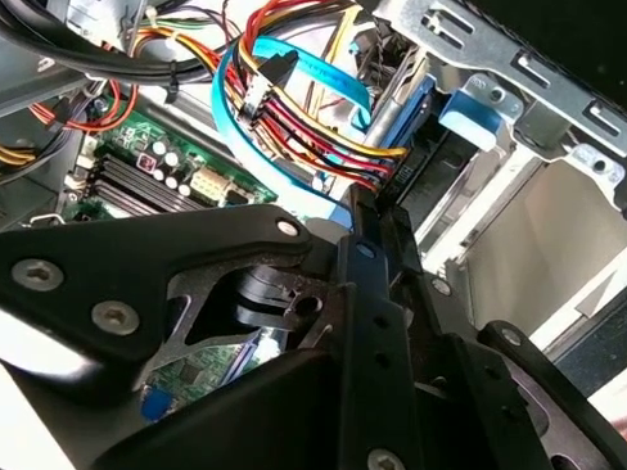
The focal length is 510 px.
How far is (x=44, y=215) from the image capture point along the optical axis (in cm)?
33.9

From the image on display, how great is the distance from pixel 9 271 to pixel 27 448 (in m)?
0.024

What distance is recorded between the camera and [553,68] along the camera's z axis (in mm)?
120

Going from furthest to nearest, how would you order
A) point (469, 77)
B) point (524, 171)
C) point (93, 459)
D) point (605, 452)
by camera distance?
point (524, 171), point (469, 77), point (605, 452), point (93, 459)

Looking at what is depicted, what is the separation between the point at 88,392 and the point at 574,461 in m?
0.087

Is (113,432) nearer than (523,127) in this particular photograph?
Yes

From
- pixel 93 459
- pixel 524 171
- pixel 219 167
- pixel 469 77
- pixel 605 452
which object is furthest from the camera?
pixel 219 167

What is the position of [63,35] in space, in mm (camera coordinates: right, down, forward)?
(-103, -82, 218)

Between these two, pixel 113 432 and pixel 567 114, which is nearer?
pixel 113 432

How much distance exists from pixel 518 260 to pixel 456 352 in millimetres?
177

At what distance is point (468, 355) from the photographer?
0.093 meters

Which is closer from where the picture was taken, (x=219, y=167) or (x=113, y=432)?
(x=113, y=432)

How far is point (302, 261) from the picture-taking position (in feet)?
0.370

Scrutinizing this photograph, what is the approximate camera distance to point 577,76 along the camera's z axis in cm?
11.5

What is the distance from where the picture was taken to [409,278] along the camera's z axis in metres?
0.129

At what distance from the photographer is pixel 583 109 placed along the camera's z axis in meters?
0.123

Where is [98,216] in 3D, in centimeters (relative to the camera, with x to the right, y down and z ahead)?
(-14.8, -1.3, 36.0)

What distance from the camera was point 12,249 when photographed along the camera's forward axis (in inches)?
2.94

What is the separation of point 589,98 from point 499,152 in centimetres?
3.2

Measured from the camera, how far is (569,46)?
11.3cm

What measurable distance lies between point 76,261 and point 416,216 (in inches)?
4.28

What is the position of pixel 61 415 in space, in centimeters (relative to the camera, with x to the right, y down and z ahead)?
(-3.3, 2.3, 6.6)
